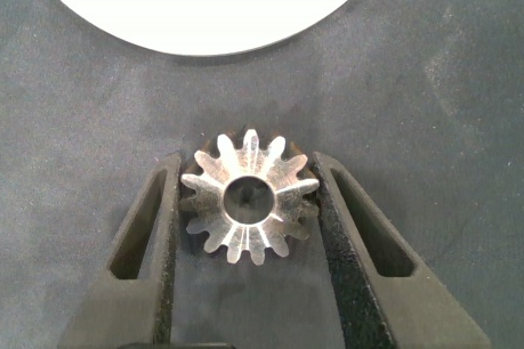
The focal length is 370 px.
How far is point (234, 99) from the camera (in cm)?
12.7
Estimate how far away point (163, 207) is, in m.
0.10
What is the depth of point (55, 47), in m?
0.13
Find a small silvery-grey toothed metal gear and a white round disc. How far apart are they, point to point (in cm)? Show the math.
Small silvery-grey toothed metal gear: pixel (249, 205), depth ≈ 12.3 cm
White round disc: pixel (186, 16), depth ≈ 11.6 cm
Gap in the image plane ≈ 6.3 cm
Depth gap = 12.3 − 11.6 = 0.7 cm
Straight-line distance = √(gap in the image plane² + depth gap²) = √(6.3² + 0.7²) = 6.3 cm
